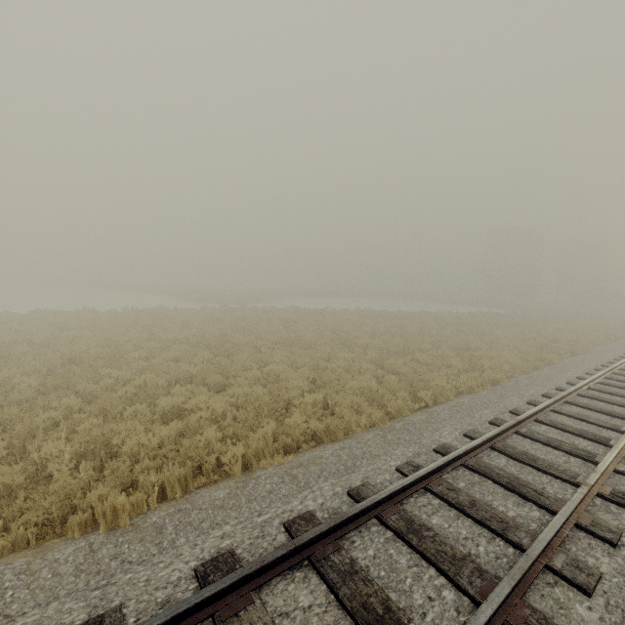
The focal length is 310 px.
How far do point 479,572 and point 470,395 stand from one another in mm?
6735

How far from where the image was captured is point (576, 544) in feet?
12.7

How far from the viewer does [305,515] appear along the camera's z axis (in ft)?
13.3

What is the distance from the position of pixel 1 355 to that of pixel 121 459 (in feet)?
31.7

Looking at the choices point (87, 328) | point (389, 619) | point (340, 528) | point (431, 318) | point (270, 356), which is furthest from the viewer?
point (431, 318)

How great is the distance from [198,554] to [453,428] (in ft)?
18.1

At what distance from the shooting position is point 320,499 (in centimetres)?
443

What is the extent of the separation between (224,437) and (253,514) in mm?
2911

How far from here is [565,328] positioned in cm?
2616

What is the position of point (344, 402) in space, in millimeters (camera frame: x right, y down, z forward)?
(892, 2538, 8781)

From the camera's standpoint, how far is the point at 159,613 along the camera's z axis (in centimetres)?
265

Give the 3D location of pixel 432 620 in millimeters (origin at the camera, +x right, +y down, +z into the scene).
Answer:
(1122, 2888, 2930)

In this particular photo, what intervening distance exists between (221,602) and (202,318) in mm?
20498

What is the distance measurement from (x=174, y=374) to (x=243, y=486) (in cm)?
647

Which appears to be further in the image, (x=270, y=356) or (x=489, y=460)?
(x=270, y=356)

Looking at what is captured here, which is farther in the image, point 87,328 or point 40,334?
point 87,328

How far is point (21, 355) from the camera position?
11.3 m

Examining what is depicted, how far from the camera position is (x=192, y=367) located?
10.6 meters

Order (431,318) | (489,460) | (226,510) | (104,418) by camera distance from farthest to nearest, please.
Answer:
(431,318), (104,418), (489,460), (226,510)

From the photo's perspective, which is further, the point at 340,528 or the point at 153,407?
the point at 153,407

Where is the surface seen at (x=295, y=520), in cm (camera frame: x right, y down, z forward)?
(-22, 263, 396)
